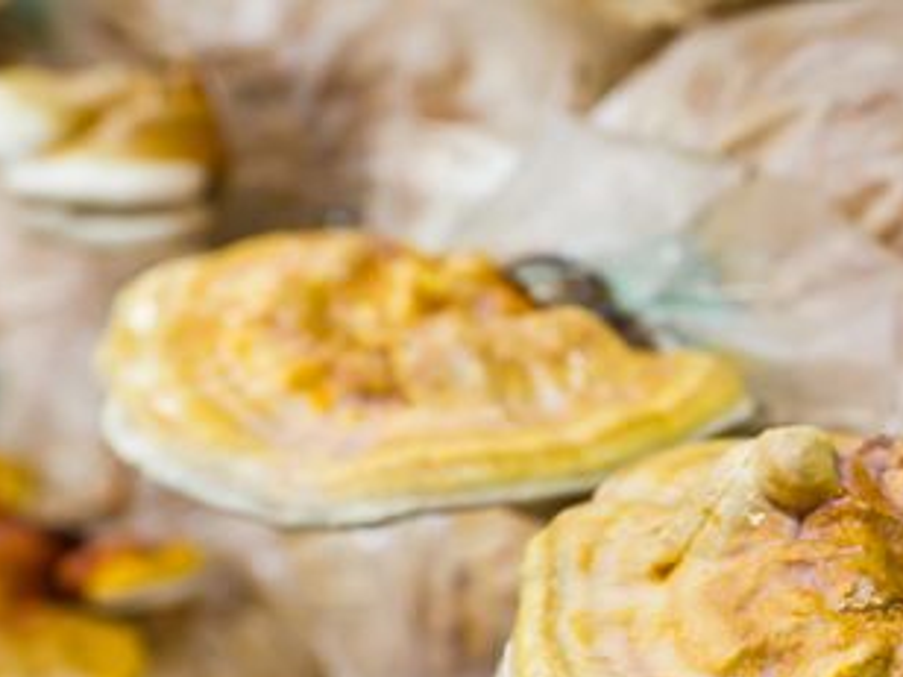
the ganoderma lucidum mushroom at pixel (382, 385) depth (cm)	37.0
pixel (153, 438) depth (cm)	37.0
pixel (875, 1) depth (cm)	45.6
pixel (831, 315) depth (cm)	41.2
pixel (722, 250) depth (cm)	42.2
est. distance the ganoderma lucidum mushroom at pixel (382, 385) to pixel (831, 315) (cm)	8.3
